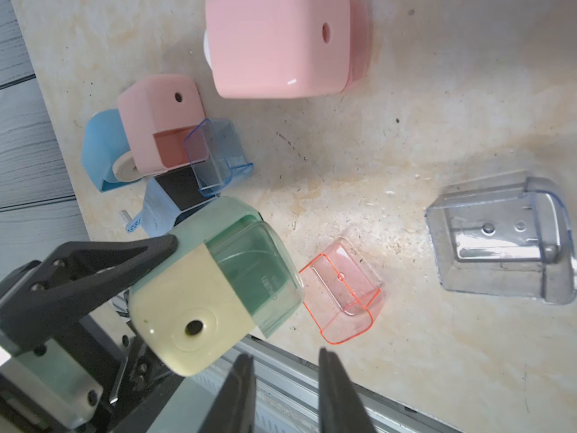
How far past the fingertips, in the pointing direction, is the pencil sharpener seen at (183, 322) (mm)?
~40 mm
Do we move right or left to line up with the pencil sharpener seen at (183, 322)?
left
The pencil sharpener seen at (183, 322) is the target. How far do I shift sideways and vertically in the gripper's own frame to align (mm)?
left 52 mm, down 30 mm
